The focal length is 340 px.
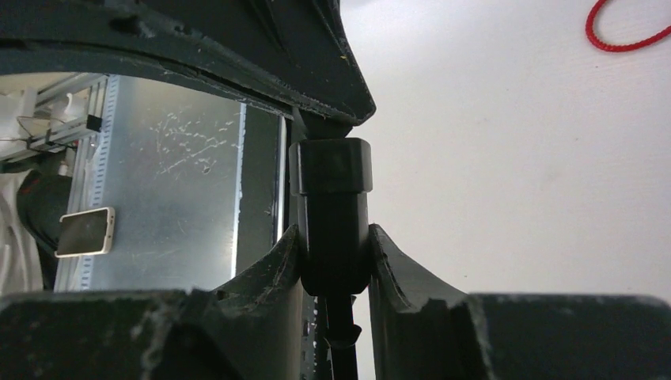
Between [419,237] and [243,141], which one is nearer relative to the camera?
[419,237]

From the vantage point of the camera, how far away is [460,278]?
309 mm

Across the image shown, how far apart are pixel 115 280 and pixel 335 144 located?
1.974 ft

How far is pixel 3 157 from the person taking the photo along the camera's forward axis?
786mm

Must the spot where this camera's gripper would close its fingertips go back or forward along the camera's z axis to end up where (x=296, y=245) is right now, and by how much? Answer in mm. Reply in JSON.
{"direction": "back", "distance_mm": 34}

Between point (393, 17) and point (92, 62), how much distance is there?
373 millimetres

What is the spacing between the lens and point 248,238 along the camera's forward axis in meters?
0.431

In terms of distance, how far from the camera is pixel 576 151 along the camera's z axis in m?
0.284

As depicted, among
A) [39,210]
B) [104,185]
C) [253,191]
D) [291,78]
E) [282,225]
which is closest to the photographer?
[291,78]

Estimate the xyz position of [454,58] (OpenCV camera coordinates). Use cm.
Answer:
(12.0, -13.7, 35.1)

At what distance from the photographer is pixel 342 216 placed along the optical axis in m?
0.100

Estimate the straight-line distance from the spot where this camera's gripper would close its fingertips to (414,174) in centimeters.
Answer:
21.7

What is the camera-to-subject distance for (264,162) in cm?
44.2

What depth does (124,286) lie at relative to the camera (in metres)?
0.536

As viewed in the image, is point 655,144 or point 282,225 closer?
point 655,144

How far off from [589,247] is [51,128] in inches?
38.06

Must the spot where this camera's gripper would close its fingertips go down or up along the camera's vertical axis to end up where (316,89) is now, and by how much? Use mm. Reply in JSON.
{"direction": "up", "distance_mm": 51}

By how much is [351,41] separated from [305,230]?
0.375m

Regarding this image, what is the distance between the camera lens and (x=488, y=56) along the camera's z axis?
33.5 cm

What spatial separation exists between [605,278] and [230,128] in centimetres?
45.3

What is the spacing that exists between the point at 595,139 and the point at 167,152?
21.96 inches

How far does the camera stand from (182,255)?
0.486m

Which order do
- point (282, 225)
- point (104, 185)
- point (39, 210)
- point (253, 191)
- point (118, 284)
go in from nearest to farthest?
1. point (282, 225)
2. point (253, 191)
3. point (118, 284)
4. point (104, 185)
5. point (39, 210)

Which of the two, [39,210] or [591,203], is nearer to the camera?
[591,203]

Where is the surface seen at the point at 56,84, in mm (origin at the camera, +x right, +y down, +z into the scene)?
(-627, -236, 749)

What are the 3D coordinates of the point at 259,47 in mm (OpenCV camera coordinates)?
(-23, -41, 97)

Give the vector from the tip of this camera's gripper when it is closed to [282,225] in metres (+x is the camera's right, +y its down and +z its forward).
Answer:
(-0.066, 0.024, 0.263)
